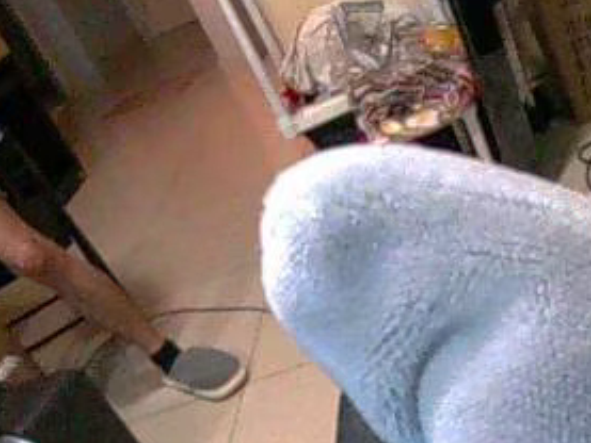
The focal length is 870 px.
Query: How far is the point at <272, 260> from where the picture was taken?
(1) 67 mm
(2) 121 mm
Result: 1
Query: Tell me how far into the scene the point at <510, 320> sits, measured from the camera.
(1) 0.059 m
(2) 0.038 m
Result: 1
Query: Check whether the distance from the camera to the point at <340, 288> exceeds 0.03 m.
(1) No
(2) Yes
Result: 2
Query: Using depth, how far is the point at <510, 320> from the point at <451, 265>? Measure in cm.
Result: 0.6 cm.
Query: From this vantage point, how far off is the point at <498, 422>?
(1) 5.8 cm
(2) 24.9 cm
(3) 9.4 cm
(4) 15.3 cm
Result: 1
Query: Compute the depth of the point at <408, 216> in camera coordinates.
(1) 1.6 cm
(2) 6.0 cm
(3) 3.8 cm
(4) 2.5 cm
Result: 2
